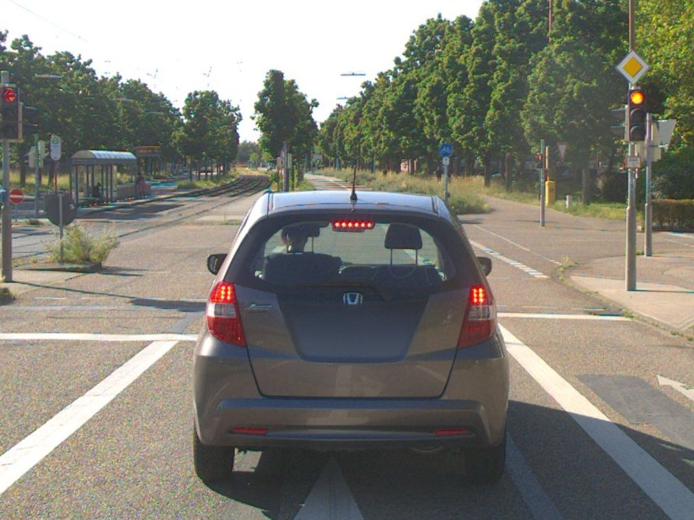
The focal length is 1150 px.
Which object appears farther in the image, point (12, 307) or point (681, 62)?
point (681, 62)

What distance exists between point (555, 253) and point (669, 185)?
22453 mm

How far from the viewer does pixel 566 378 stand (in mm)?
9828

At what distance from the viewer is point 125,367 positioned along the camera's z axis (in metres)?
10.1

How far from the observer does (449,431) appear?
18.9ft

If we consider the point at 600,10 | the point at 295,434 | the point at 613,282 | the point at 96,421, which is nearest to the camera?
the point at 295,434

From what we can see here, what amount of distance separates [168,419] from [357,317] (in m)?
2.54

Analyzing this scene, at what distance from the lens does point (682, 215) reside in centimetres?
4327

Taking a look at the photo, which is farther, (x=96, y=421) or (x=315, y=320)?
(x=96, y=421)

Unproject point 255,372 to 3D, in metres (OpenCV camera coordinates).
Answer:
(-0.45, 0.53, 5.72)

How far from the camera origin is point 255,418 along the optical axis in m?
5.75

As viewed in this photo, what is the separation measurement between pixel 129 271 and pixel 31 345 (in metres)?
10.4

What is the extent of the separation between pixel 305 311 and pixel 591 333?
799cm

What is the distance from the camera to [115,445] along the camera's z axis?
724cm

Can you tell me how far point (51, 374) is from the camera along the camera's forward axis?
32.4 feet

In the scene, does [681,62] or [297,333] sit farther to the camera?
[681,62]

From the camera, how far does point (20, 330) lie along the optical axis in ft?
42.4

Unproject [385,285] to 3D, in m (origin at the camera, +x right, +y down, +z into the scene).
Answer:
(0.25, 0.15, 7.22)

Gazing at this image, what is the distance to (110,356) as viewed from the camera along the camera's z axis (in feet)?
35.8

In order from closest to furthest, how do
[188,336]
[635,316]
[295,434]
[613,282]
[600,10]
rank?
[295,434]
[188,336]
[635,316]
[613,282]
[600,10]

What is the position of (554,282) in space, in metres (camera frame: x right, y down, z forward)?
(3.73, 0.38, 20.67)

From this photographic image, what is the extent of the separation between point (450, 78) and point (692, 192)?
103 feet

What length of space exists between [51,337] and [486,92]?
64353mm
